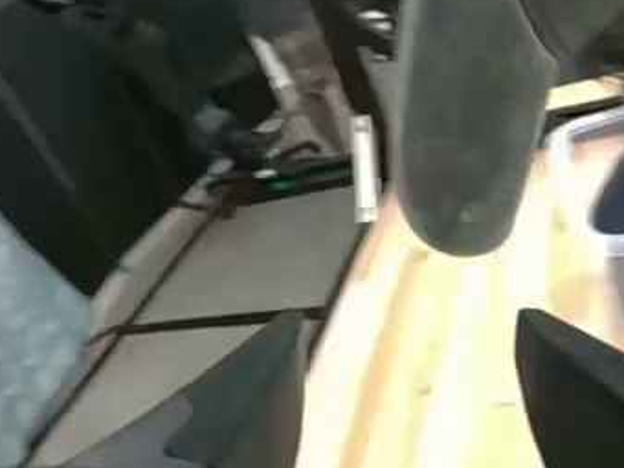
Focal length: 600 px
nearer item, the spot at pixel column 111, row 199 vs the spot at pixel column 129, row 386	The spot at pixel column 129, row 386
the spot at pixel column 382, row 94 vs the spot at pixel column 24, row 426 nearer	The spot at pixel column 382, row 94
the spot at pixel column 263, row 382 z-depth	0.08 meters
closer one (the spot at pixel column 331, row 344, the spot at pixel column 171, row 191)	The spot at pixel column 331, row 344
